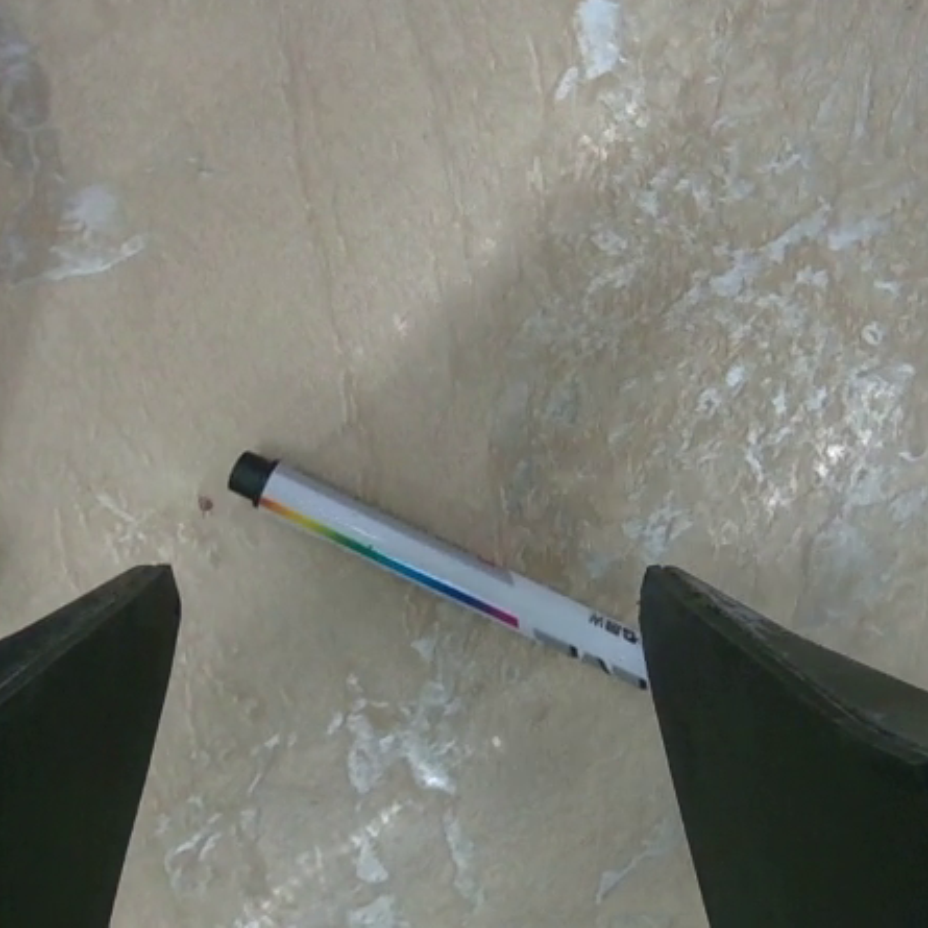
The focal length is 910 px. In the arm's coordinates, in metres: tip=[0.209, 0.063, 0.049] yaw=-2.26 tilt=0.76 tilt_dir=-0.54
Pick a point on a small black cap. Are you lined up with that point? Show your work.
Small black cap: pixel (251, 470)
Spot straight below the gripper: (427, 567)
Gap right in the picture: about -0.035 m
Gap up in the picture: about 0.019 m
Picture right, in the arm's axes = (cos(yaw), sin(yaw)) = (cos(-2.26), sin(-2.26)) = (-0.636, -0.772)
Picture up, in the arm's axes = (-sin(yaw), cos(yaw)) = (0.772, -0.636)
Move = gap right * picture right + gap up * picture up = -0.035 * (-0.636, -0.772) + 0.019 * (0.772, -0.636) = (0.037, 0.015) m
Goal = tip + move = (0.209, 0.063) + (0.037, 0.015) = (0.246, 0.078) m
Length of the move = sqrt(0.037^2 + 0.015^2) = 0.040 m
Lined up (within 0.02 m)? 0.040 >= 0.02, so no
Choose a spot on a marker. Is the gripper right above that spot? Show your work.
Marker: pixel (547, 616)
Spot straight below the gripper: (427, 567)
Gap right in the picture: about 0.022 m
Gap up in the picture: about -0.010 m
Picture right, in the arm's axes = (cos(yaw), sin(yaw)) = (cos(-2.26), sin(-2.26)) = (-0.636, -0.772)
Picture up, in the arm's axes = (-sin(yaw), cos(yaw)) = (0.772, -0.636)
Move = gap right * picture right + gap up * picture up = 0.022 * (-0.636, -0.772) + (-0.010) * (0.772, -0.636) = (-0.022, -0.011) m
Goal = tip + move = (0.209, 0.063) + (-0.022, -0.011) = (0.187, 0.052) m
Length of the move = sqrt((-0.022)^2 + (-0.011)^2) = 0.025 m
Lined up (within 0.02 m)? 0.025 >= 0.02, so no
